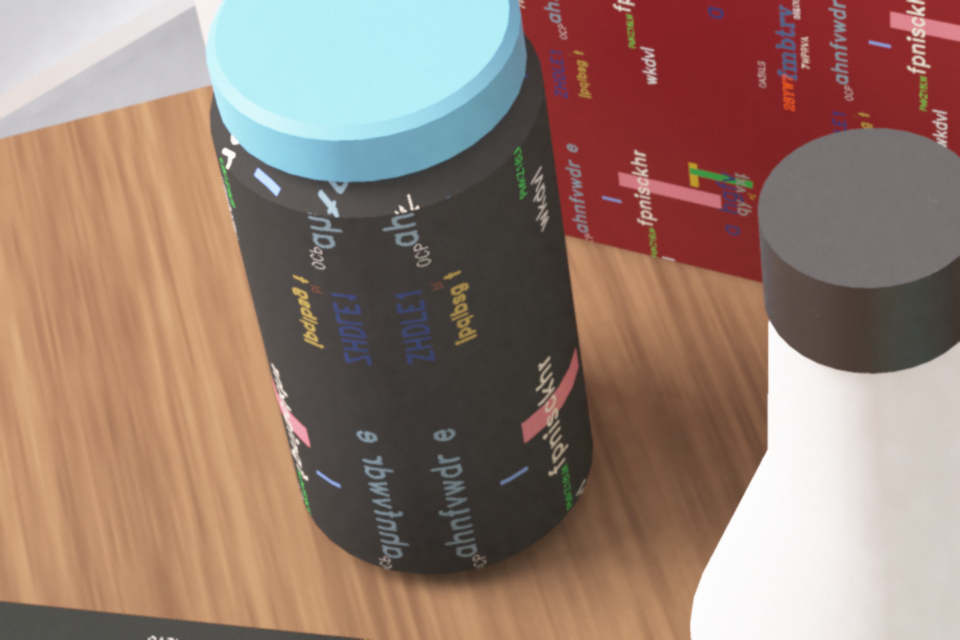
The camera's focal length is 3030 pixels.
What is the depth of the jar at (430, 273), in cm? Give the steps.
Physical span ~ 6.5 cm
Opposite edges: (252, 298), (567, 255)
Apparent span = sqrt((567 - 252)**2 + (298 - 255)**2) = 318 px
Distance from the camera = focal length * physical span / apparent span = 3030 * 6.5 / 318 = 61.9 cm
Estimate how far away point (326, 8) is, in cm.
59.0
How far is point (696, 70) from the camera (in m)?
0.670
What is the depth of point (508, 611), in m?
0.658
